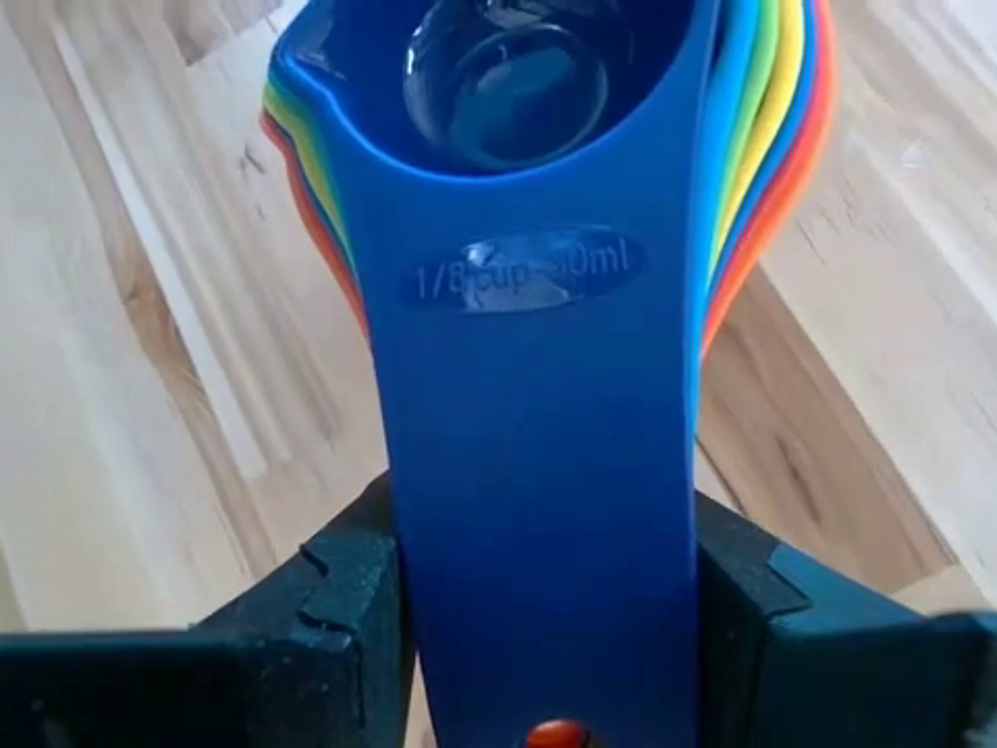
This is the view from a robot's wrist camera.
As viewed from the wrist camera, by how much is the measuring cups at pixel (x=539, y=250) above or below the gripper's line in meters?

Up: 0.043 m

